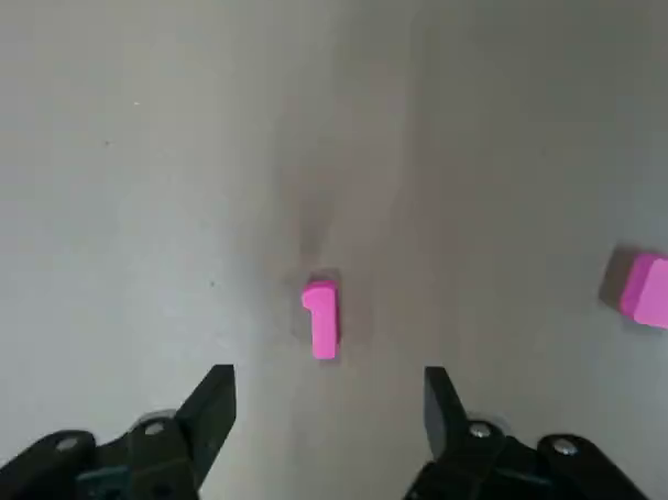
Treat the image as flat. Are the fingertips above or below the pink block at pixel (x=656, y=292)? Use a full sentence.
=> In the image, the fingertips are below the pink block at pixel (x=656, y=292).
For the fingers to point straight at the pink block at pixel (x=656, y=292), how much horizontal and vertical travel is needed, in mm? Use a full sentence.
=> Lining the jaws up with the pink block at pixel (x=656, y=292) requires a translation of 150 millimetres right and 21 millimetres up.
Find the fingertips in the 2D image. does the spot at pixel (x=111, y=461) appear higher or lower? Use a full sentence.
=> The spot at pixel (x=111, y=461) is lower in the 2D image.
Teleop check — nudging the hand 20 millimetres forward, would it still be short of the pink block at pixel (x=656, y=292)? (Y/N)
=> Y
